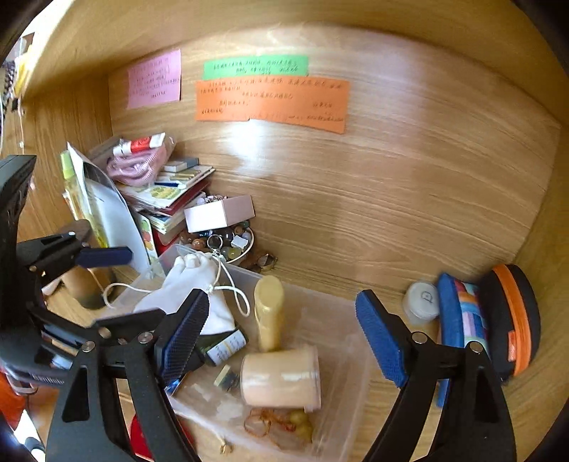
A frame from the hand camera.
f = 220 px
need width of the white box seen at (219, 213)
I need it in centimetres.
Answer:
That'd be about 3.4 cm.
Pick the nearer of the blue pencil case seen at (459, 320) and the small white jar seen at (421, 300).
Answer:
The blue pencil case, it seems.
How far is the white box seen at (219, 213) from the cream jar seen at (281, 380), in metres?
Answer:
Estimated: 0.195 m.
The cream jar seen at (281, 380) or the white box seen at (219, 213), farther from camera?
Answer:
It's the white box.
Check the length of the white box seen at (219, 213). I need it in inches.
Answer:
3.9 in or so.
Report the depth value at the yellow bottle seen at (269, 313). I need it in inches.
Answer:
About 6.4 in.
